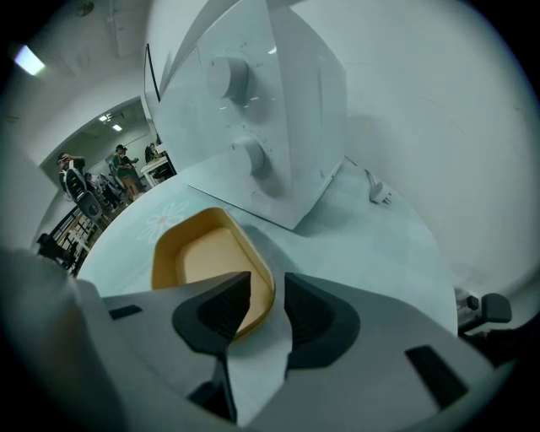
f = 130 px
measured depth of point (159,170):
92.8 inches
closest between the microwave at (252,110) and the container at (207,252):
the microwave
true distance the power plug at (379,193) to the container at (207,252):
11.6 inches
point (362,154) z-depth:
12.8 inches
the microwave at (252,110) → point (159,170) length:
140.1 inches
larger camera distance point (226,308) or the power plug at (379,193):
the power plug at (379,193)
point (348,192) depth (from camera):
9.0 inches
Euclidean point (348,192)–point (260,240):
7.6 inches
